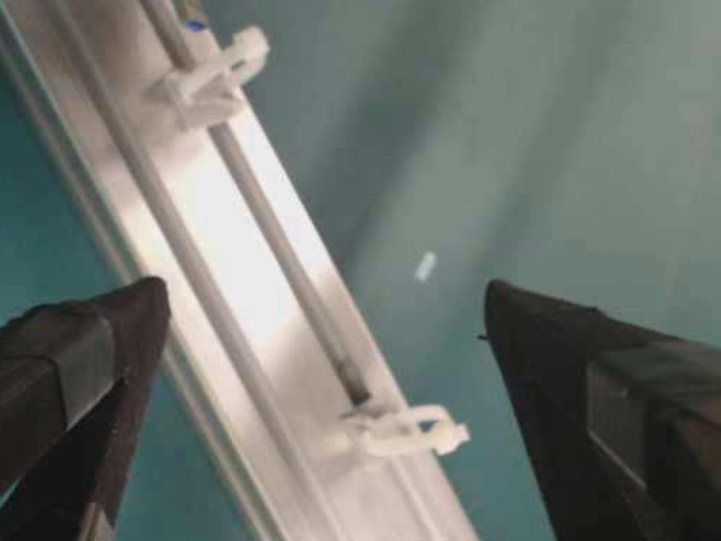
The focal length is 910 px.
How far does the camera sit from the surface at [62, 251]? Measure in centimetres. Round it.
About 29 centimetres.
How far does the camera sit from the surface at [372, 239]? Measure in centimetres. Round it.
About 34 centimetres.
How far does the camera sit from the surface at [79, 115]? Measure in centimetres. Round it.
About 27 centimetres.
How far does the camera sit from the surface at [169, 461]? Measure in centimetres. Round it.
About 29 centimetres.
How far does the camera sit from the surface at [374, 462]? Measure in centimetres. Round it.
About 29 centimetres.
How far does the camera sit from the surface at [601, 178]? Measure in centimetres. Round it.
About 41 centimetres.
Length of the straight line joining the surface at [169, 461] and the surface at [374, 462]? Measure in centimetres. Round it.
About 6 centimetres.
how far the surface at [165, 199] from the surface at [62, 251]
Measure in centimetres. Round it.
About 4 centimetres.
